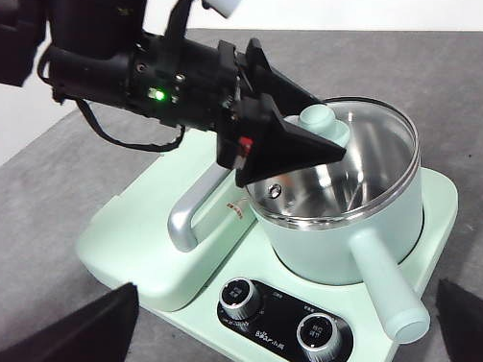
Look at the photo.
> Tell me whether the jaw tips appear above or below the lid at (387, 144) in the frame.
The jaw tips appear below the lid at (387, 144) in the frame.
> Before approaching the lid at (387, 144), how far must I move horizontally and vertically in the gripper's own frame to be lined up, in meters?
The in-plane displacement from the gripper axis to the lid at (387, 144) amounts to 0.092 meters to the right and 0.031 meters down.
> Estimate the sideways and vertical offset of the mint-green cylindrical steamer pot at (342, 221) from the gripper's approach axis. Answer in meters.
You'd move 0.042 meters to the right and 0.068 meters down.
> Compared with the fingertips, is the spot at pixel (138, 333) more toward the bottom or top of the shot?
The spot at pixel (138, 333) is closer to the bottom edge than the fingertips.
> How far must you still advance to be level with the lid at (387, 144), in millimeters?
Estimated 281 millimeters.
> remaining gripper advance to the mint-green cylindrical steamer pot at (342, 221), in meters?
0.194 meters in the pointing direction.
